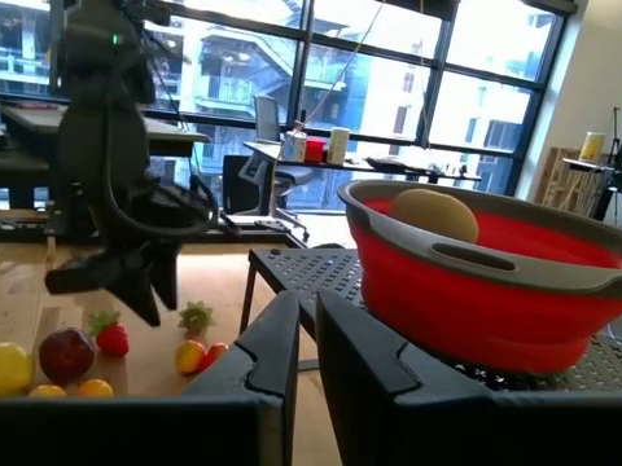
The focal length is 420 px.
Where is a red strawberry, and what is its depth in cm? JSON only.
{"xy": [106, 328], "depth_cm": 43.1}
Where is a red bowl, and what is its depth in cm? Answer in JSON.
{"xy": [481, 303], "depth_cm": 19.8}
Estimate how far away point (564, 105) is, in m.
3.963
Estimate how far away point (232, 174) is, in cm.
347.7
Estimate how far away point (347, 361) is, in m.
0.076
